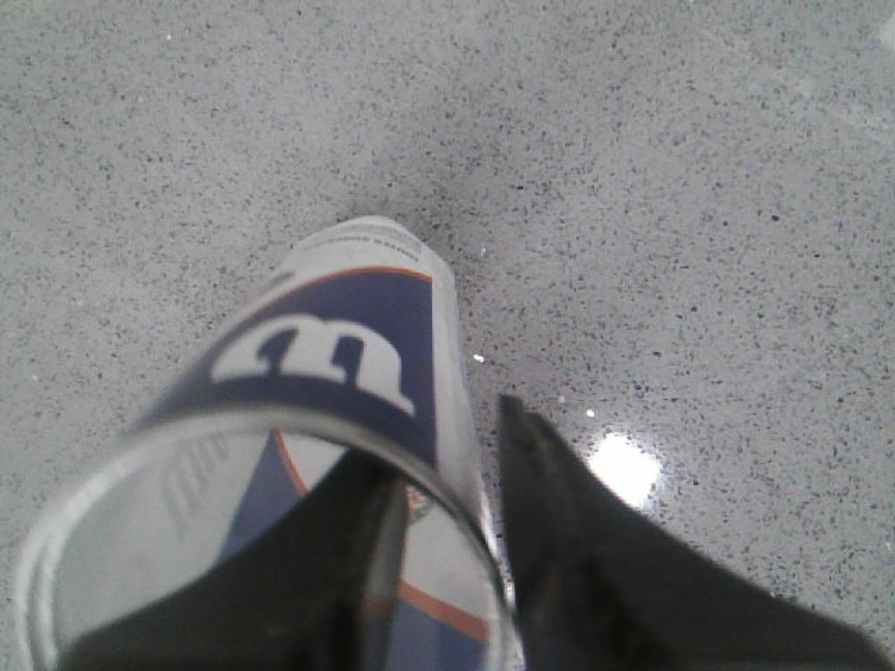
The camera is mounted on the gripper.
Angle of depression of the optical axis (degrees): 81 deg
